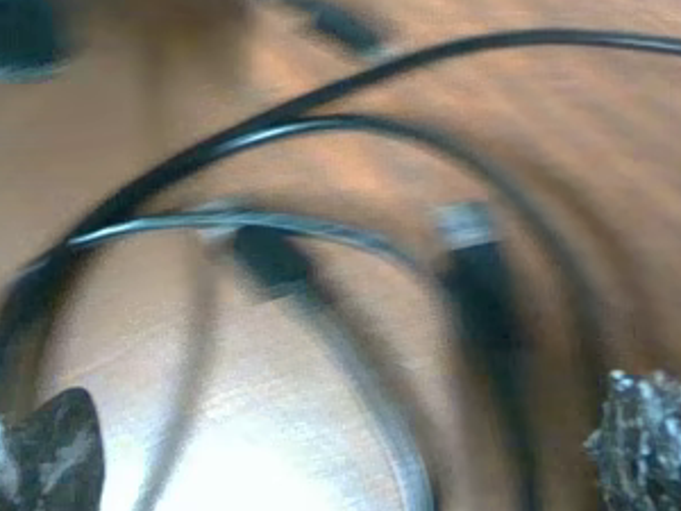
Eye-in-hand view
Relative to the camera, the surface at column 178, row 414 sits at a depth of 20 centimeters.
The surface at column 307, row 273 has a depth from the camera of 20 centimeters.
The range from the camera to the surface at column 507, row 176 is 20 centimeters.
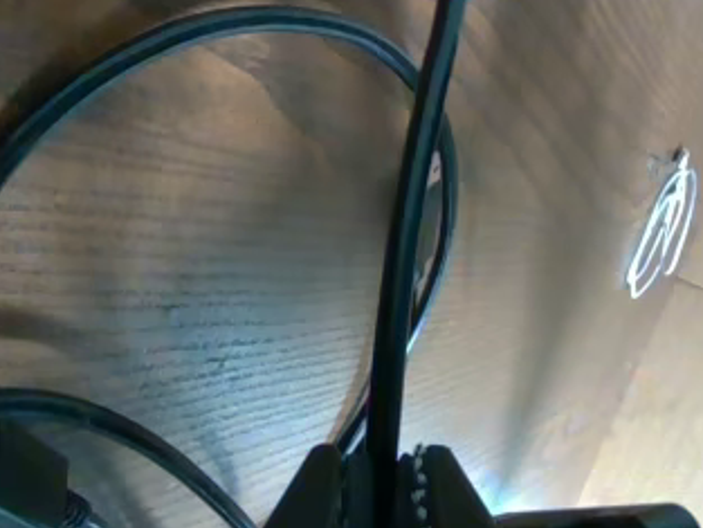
Relative to the camera, the surface at column 232, row 86 sits at a depth of 14 centimeters.
The surface at column 10, row 290 has a depth from the camera of 12 centimeters.
The range from the camera to the surface at column 288, row 497 is 8 centimeters.
